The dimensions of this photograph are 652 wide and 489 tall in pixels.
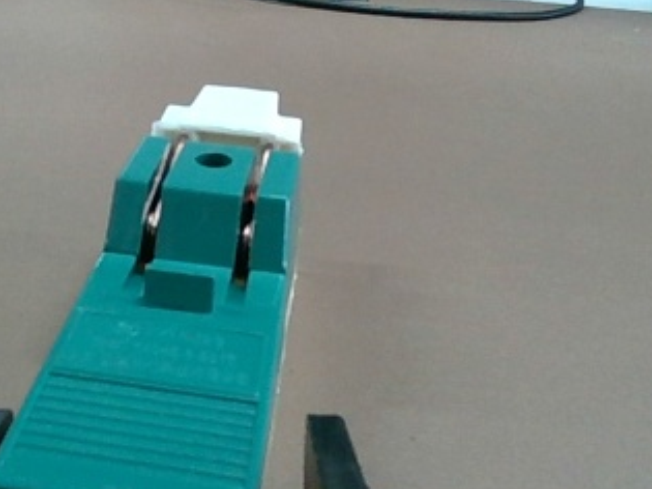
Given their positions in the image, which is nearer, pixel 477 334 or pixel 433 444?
pixel 433 444

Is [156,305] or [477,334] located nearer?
[156,305]

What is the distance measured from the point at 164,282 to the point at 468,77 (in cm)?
30.0

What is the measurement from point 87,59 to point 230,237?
0.258m

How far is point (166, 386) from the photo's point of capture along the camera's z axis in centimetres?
14.6

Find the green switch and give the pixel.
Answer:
(168, 378)

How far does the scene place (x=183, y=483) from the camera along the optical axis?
0.421 feet

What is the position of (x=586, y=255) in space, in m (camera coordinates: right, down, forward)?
(0.083, 0.003, 0.271)

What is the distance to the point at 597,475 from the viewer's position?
0.184 m

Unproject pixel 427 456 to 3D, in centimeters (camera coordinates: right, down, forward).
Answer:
(2.1, 4.6, 18.1)

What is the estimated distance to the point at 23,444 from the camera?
130 millimetres

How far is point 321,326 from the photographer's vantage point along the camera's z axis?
21.9cm

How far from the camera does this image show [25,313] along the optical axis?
8.13 inches

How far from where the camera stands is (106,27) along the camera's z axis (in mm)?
448

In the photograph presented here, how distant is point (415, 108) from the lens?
37.8 centimetres

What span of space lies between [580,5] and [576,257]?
38.9 cm

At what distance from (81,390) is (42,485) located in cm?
2.1

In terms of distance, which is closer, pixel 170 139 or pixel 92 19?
pixel 170 139
